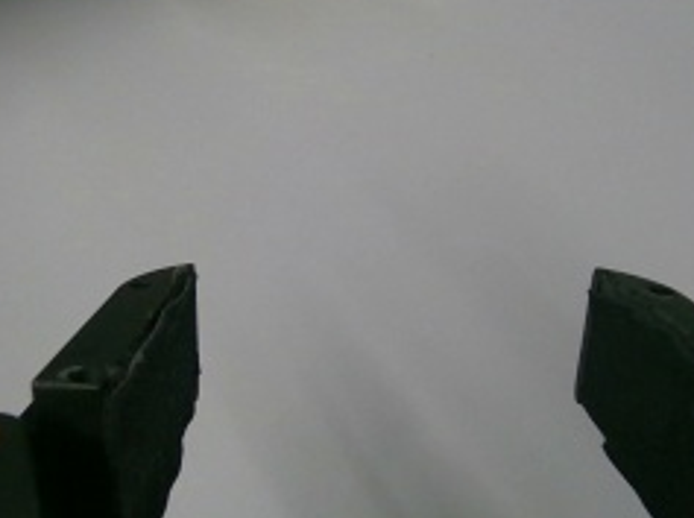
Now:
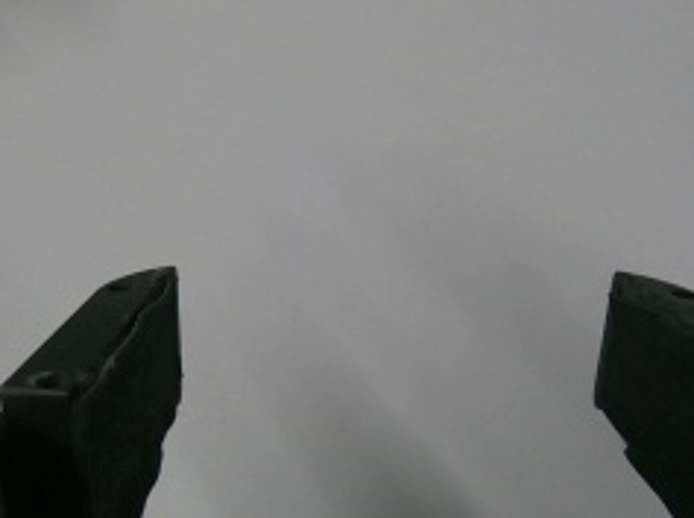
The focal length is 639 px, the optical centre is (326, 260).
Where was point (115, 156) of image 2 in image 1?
[169, 224]
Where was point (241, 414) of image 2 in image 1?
[281, 500]
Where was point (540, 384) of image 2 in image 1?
[569, 493]
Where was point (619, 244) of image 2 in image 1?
hidden
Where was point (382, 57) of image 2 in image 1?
[428, 135]
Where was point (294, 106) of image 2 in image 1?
[341, 183]
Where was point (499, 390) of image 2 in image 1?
[529, 496]
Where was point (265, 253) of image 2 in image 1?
[308, 335]
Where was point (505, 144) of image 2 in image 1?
[545, 237]
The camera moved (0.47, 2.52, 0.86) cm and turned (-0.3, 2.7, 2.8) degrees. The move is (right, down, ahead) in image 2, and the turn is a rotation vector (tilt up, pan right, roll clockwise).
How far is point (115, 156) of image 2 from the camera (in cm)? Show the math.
Same point in image 1: (169, 224)
Lens distortion: small
Without the rotation = (169, 224) rotated by (0.3, -2.7, -2.8) degrees = (135, 229)
Disparity in y = 229 - 156 = 73 px
Pixels from centre = 229 - 260 = -31 px
Depth = (focal length × move down - pixels from centre × move ahead) / disparity = (639 × 2.52 - (-31) × 0.86) / 73 = (1610.28 - (-26.66)) / 73 = 1636.94 / 73 = 22.4 cm
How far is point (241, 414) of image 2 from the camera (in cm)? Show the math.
Same point in image 1: (281, 500)
Lens distortion: small
Without the rotation = (281, 500) rotated by (0.3, -2.7, -2.8) degrees = (262, 500)
Disparity in y = 500 - 414 = 86 px
Pixels from centre = 500 - 260 = 240 px
Depth = (focal length × move down - pixels from centre × move ahead) / disparity = (639 × 2.52 - 240 × 0.86) / 86 = (1610.28 - 206.4) / 86 = 1403.88 / 86 = 16.3 cm
